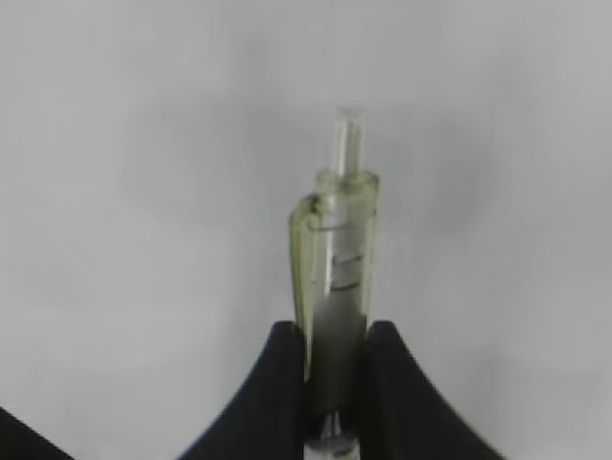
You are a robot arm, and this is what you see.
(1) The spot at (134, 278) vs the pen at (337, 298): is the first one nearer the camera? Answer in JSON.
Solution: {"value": false}
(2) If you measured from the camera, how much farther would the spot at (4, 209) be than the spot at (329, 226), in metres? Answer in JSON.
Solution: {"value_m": 0.063}
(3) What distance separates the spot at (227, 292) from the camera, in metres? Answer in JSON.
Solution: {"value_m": 0.167}
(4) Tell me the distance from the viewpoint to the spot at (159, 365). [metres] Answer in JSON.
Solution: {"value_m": 0.179}
